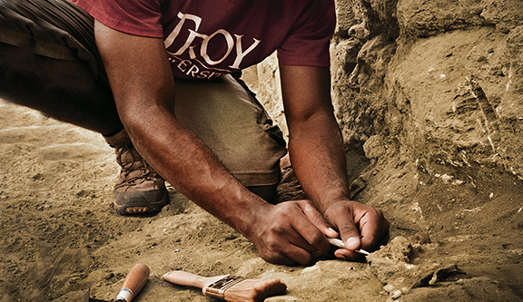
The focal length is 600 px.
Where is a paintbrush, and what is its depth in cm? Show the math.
Location: (229, 286)
Edges: (163, 278), (284, 293)
Apparent size = sqrt((284 - 163)^2 + (293 - 278)^2) = 122 px
Actual size ≈ 18.4 cm
Depth = focal length * actual size / apparent size = 600 * 18.4 / 122 = 90.5 cm
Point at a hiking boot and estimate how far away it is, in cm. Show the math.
Location: (135, 180)
Edges: (118, 133), (148, 211)
Apparent size = sqrt((148 - 118)^2 + (211 - 133)^2) = 84 px
Actual size ≈ 19.6 cm
Depth = focal length * actual size / apparent size = 600 * 19.6 / 84 = 140.0 cm
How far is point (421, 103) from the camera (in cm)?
109.4
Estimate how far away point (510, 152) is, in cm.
94.8
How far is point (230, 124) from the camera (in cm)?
140.9
